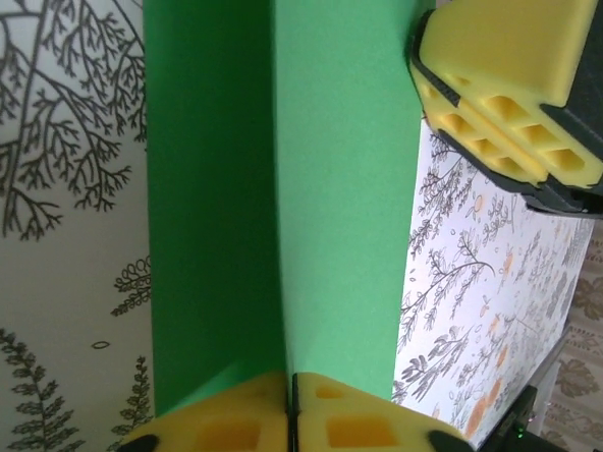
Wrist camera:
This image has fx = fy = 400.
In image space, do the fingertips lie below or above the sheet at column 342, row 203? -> Below
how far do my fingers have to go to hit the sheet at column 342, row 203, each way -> Right 1.5 cm, up 3.3 cm and forward 3.9 cm
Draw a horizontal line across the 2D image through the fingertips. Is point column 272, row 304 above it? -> Yes
